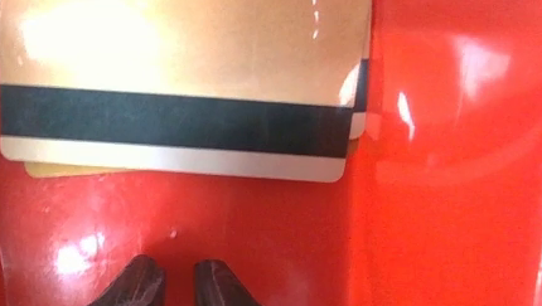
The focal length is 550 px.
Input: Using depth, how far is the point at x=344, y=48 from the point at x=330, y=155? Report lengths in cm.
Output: About 2.5cm.
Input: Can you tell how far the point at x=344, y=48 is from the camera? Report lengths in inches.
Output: About 5.2in.
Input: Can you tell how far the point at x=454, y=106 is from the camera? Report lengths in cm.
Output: About 10.7cm.
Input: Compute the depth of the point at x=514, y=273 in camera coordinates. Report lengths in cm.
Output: About 9.2cm.
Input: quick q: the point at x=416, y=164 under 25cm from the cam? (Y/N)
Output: Y.
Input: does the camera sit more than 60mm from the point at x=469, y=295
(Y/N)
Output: Y.
